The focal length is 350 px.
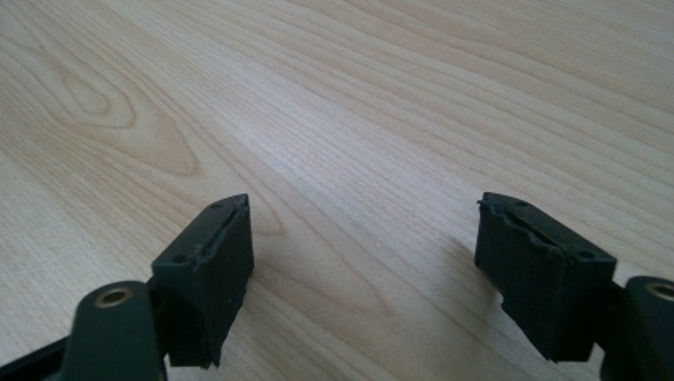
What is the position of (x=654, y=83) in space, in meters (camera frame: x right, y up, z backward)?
(0.138, 0.046, -0.149)

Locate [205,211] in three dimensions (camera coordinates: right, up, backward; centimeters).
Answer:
(-3.0, -0.5, -8.0)

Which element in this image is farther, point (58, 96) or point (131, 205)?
point (58, 96)

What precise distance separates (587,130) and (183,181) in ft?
0.51

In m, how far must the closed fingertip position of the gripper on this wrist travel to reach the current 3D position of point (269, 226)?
0.03

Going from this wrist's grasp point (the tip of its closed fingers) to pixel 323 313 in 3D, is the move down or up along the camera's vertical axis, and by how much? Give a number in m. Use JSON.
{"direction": "down", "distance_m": 0.029}

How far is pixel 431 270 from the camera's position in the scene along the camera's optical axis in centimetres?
10.7

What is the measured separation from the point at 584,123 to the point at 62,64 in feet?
0.73

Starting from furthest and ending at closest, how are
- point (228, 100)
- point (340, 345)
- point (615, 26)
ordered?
point (615, 26), point (228, 100), point (340, 345)

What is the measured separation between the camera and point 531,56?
0.16m

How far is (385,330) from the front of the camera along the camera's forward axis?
0.323 feet

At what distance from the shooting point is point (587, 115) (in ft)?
0.46

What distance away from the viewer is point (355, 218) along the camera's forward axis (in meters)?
0.12

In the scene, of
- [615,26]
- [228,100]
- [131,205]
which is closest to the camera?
[131,205]

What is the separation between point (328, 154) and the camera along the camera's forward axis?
12.8 cm

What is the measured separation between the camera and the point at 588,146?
0.431 ft

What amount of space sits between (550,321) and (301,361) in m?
0.06

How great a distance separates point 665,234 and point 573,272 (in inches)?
3.42

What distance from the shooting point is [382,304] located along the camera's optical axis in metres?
0.10

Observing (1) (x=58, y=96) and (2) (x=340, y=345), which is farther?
(1) (x=58, y=96)

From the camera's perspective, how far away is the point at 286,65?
151 mm

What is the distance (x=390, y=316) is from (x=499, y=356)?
0.104 ft

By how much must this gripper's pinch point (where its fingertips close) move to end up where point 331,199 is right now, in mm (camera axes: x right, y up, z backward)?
(-11, 3, -6)

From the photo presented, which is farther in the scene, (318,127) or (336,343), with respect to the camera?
(318,127)

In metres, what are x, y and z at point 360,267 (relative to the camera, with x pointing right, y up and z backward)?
(0.007, -0.024, -0.107)

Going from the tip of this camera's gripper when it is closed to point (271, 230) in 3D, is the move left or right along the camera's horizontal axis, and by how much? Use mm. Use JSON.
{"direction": "left", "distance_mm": 30}

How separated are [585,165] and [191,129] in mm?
149
